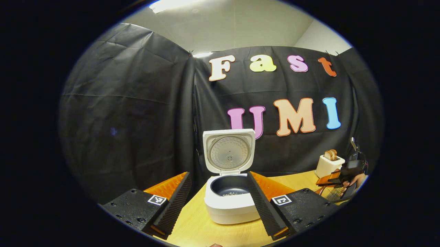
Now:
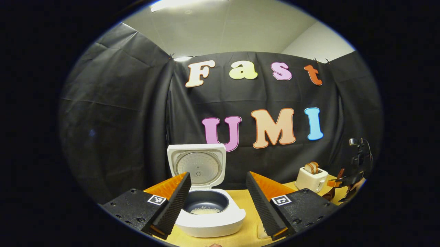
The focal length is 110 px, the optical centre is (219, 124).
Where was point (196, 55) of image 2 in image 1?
[215, 51]
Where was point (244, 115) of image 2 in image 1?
[267, 105]
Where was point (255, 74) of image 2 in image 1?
[274, 66]
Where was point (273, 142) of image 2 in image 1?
[295, 130]
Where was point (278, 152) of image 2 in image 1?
[300, 140]
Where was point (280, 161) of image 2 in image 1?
[301, 149]
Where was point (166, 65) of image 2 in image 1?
[188, 61]
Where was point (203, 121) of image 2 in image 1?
[229, 112]
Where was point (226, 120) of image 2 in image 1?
[250, 110]
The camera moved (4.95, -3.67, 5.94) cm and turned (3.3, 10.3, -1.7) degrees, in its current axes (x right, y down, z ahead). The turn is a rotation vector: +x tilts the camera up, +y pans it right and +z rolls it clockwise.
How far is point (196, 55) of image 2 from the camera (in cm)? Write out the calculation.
Same point in image 1: (215, 51)
Lens distortion: too large to triangulate
Estimated depth ≈ 101.2 cm
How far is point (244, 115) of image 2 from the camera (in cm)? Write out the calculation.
Same point in image 1: (267, 105)
Lens distortion: too large to triangulate
Estimated depth ≈ 77.3 cm
